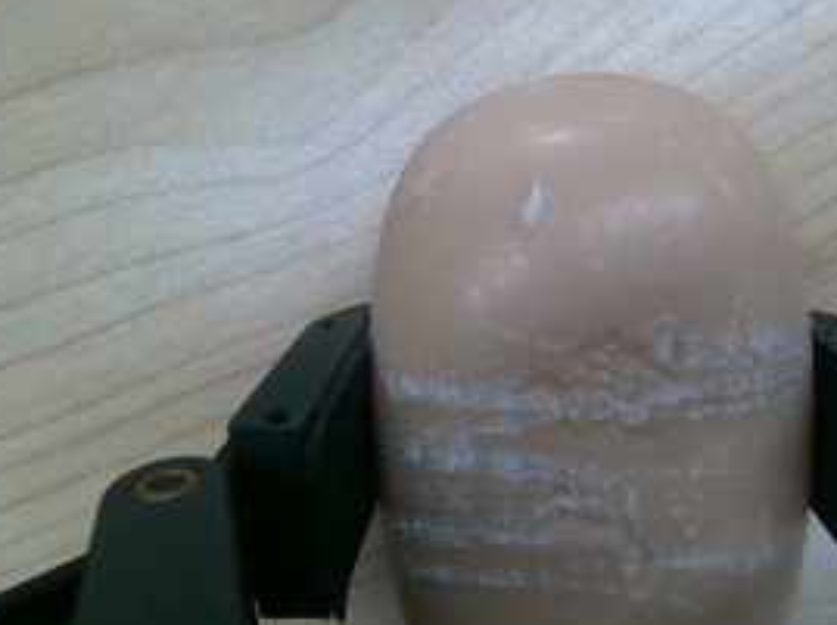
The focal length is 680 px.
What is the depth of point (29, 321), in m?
0.11
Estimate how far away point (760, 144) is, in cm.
10.2
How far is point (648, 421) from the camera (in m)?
0.07
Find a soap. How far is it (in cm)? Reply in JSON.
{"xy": [592, 318], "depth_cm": 6.8}
